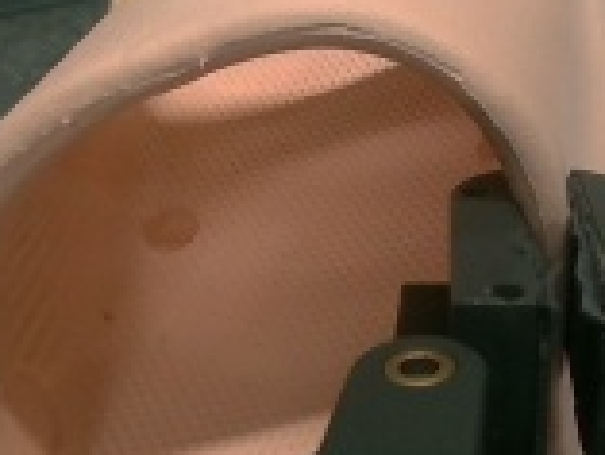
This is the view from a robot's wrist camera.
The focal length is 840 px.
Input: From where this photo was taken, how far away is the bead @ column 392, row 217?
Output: The camera can't see the bead from here.
Input: What's the distance to pixel column 121, row 333 from the camera position?
Output: 14.5cm.
Input: How far does the camera sit from the pink slide sandal @ column 310, row 179?
Output: 16.1cm.
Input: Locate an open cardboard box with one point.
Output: I can't find the open cardboard box in this picture.
Input: How far is pixel column 202, row 163 from where the picture was taken?
Output: 16.2cm.
